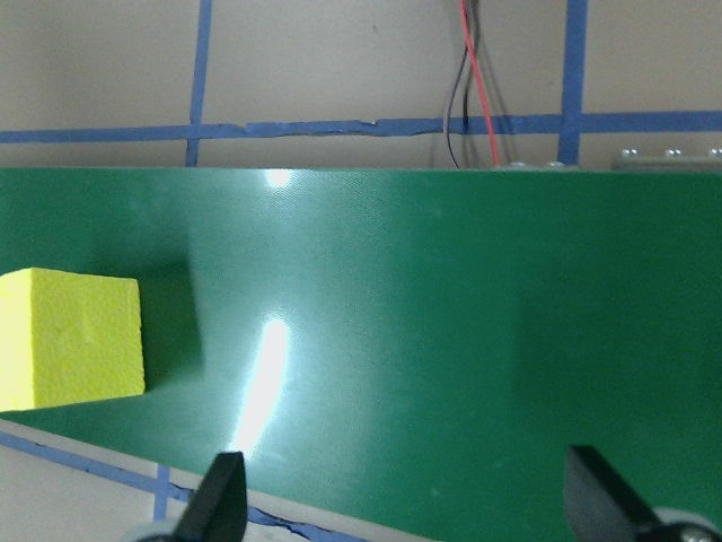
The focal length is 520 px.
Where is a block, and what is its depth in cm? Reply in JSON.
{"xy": [71, 340], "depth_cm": 23.6}
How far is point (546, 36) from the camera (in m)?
0.269
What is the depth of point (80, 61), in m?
0.392
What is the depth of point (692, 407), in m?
0.182
